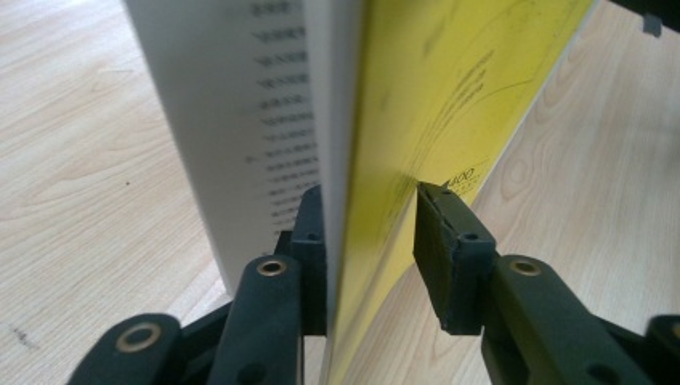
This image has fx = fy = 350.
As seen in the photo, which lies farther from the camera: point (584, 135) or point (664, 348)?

Point (584, 135).

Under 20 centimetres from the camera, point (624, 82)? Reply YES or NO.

NO.

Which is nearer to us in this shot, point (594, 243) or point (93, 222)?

Point (93, 222).

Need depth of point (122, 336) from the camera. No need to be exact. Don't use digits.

Five centimetres.

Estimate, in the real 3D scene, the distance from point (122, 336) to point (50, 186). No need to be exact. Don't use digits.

Twenty centimetres.

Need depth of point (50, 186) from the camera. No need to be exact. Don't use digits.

Twenty centimetres.

